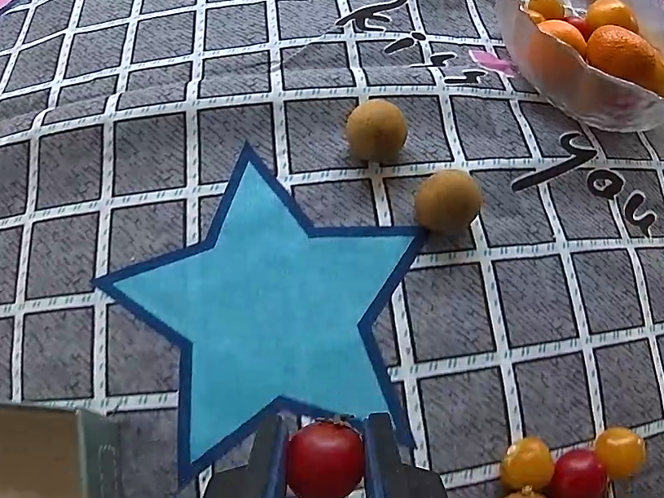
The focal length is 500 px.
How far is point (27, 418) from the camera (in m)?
0.16
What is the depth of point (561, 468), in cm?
16.4
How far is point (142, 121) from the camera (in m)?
0.21
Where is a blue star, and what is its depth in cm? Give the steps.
Position in the image: (269, 307)
Edge pixels: (175, 343), (421, 239)
Size in pixels = sqrt((421 - 175)**2 + (343 - 239)**2) = 267 px
Real size ~ 10.7 cm
Distance = focal length * real size / size in pixels = 500 * 10.7 / 267 = 20.0 cm
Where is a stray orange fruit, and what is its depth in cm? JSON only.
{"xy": [608, 10], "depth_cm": 22.1}
